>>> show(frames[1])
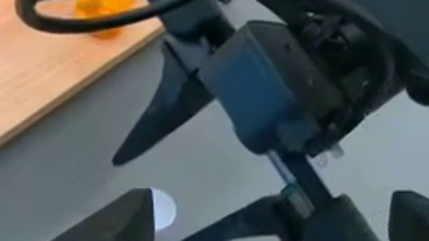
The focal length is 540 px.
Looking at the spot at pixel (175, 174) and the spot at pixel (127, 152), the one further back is the spot at pixel (175, 174).
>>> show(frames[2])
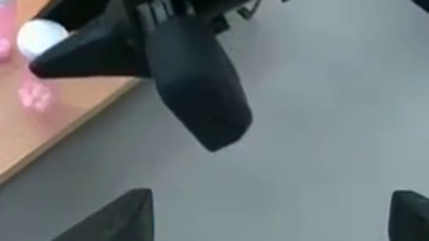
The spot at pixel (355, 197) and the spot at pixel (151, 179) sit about 17.8 centimeters from each other.
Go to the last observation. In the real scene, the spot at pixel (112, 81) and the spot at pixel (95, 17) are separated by 7.9 centimeters, point to point.
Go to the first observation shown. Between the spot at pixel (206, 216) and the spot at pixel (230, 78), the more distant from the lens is the spot at pixel (206, 216).
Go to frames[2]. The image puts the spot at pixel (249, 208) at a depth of 41.4 centimeters.
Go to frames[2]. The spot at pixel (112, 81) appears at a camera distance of 38.1 centimeters.
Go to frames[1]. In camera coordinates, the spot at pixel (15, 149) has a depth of 37.0 centimeters.
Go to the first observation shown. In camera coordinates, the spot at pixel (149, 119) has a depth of 30.2 centimeters.
